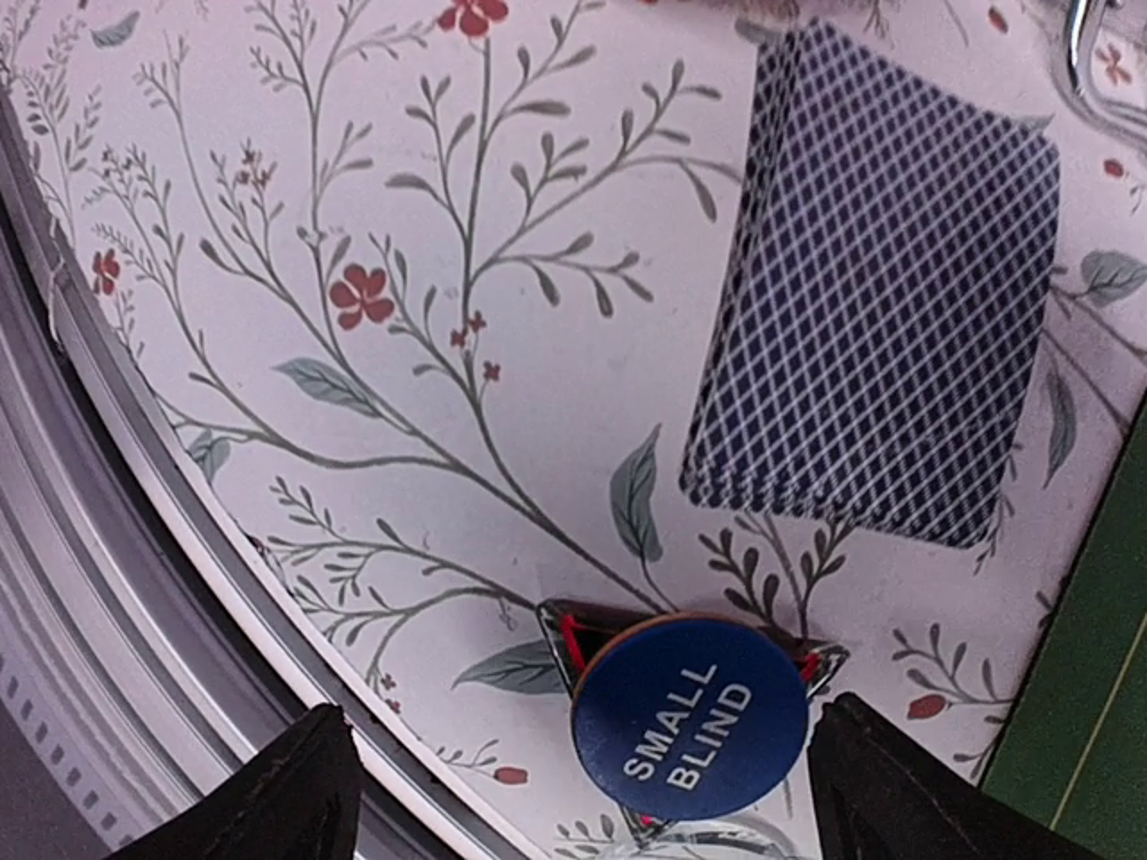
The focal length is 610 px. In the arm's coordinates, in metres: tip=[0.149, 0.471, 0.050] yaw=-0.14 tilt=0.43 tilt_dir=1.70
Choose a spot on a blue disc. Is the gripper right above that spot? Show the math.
Blue disc: pixel (690, 708)
Going straight down, the gripper lands at: (594, 694)
Gap right in the image ≈ 0.020 m
Gap up in the image ≈ -0.003 m
Image right, in the arm's axes = (cos(yaw), sin(yaw)) = (cos(-0.14), sin(-0.14)) = (0.990, -0.140)
Image up, in the arm's axes = (-sin(yaw), cos(yaw)) = (0.140, 0.990)
Move = gap right * image right + gap up * image up = 0.020 * (0.990, -0.140) + (-0.003) * (0.140, 0.990) = (0.019, -0.006) m
Goal = tip + move = (0.149, 0.471) + (0.019, -0.006) = (0.168, 0.465) m
Distance to move = sqrt(0.019^2 + (-0.006)^2) = 0.01992 m
Lined up (within 0.02 m)? 0.01992 < 0.02, so yes
